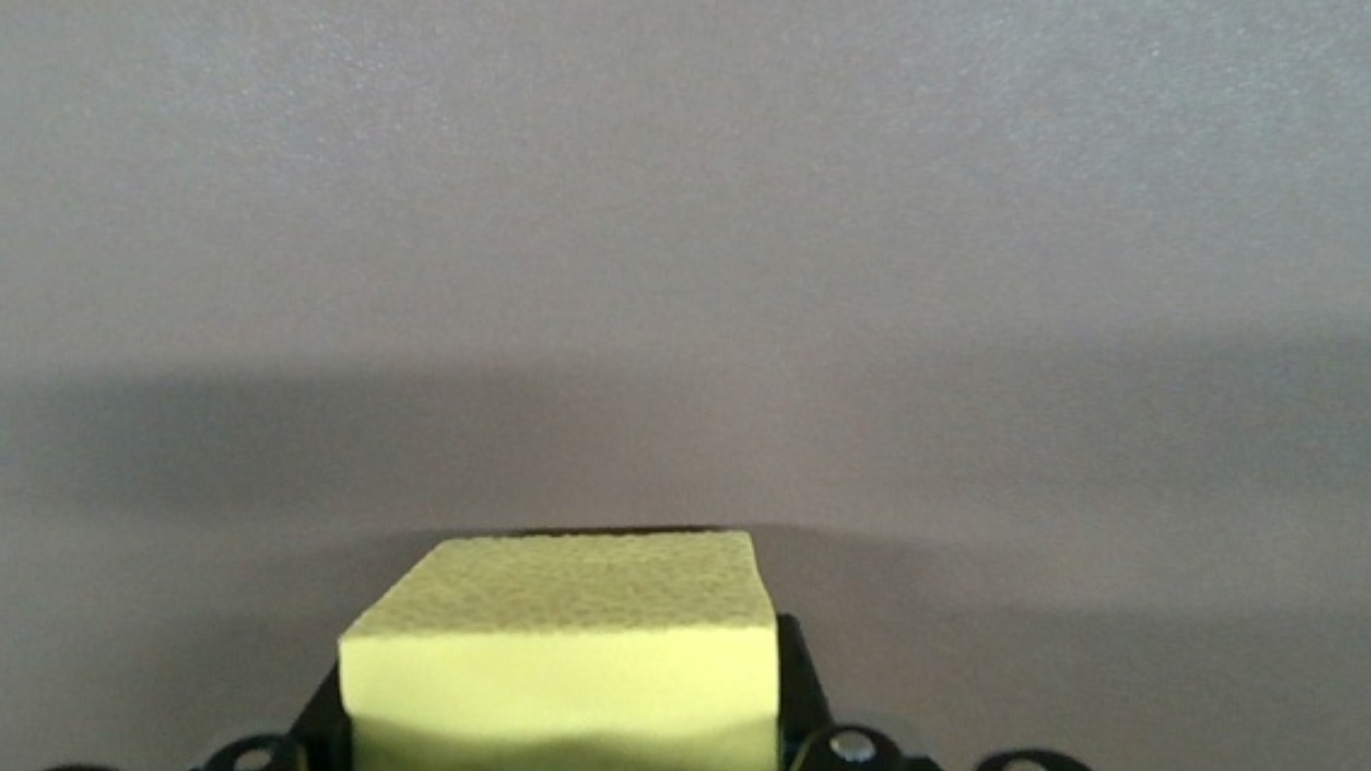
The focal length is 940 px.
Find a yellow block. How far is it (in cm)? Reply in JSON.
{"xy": [565, 699], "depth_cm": 11.8}
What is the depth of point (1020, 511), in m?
0.188
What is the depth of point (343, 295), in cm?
20.2
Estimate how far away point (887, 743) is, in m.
0.113
